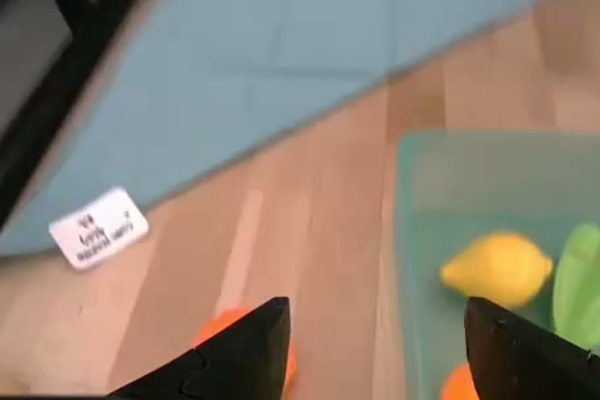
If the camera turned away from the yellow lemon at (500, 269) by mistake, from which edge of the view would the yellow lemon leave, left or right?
right
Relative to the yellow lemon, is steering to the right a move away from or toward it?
toward
